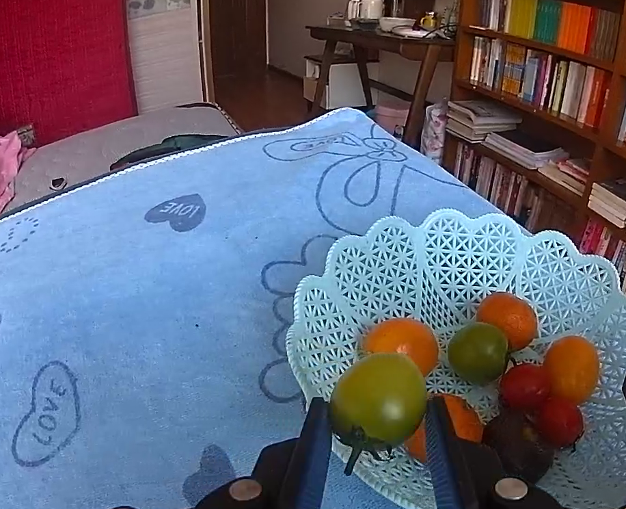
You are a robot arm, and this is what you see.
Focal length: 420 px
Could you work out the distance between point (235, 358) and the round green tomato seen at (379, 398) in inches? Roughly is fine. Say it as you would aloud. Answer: Seven inches
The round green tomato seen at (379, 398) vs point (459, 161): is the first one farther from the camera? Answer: No
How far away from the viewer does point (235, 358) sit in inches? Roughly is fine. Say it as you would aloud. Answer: Ten inches
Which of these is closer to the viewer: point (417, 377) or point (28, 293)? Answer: Point (417, 377)
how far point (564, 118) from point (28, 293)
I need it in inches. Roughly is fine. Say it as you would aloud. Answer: Sixty-three inches
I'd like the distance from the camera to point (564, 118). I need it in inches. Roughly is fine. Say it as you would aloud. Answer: Fifty-one inches
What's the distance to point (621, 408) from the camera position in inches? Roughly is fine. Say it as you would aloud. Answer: Seven inches
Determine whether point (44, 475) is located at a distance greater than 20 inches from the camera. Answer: No
